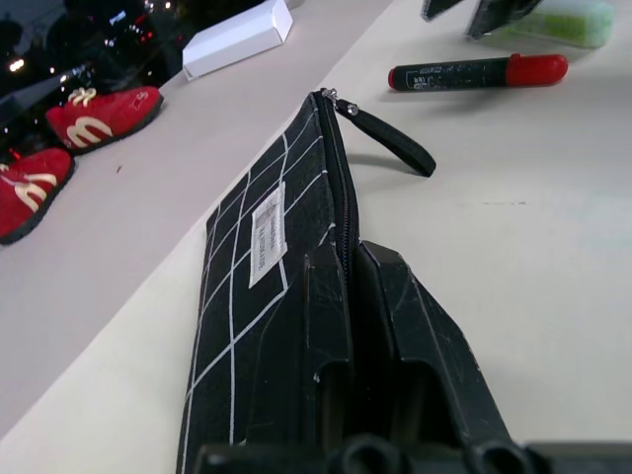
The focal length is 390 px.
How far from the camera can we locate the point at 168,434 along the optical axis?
186 mm

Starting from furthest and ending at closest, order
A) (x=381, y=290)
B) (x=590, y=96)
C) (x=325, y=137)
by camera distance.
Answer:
(x=590, y=96), (x=325, y=137), (x=381, y=290)

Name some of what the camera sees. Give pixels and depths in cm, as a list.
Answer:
- red marker (479,72): 25.9 cm
- highlighter (553,21): 26.4 cm

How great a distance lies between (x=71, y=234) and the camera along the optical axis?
0.406m

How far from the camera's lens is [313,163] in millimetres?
170

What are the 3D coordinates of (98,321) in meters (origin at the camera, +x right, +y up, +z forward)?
(-0.152, -0.058, 0.277)

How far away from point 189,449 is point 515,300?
140 millimetres

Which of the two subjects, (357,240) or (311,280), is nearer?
(311,280)

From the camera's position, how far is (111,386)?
22.5 centimetres

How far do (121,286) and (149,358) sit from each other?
3.53 inches

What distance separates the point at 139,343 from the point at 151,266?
72 millimetres

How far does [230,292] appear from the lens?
173 millimetres

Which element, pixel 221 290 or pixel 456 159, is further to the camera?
pixel 456 159

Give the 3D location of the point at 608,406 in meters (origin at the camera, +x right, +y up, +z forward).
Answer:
(0.095, -0.053, 0.123)

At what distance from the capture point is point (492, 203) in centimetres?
19.6

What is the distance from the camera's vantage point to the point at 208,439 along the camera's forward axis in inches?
5.23

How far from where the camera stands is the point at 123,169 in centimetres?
47.6

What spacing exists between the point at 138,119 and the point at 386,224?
0.472 meters
